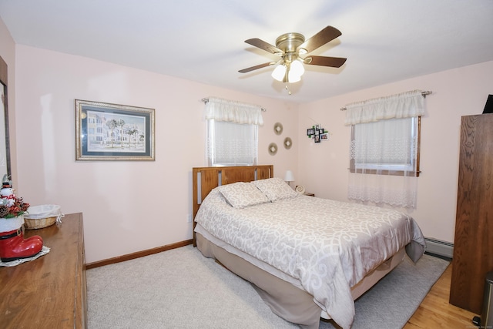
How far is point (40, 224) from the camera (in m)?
1.731
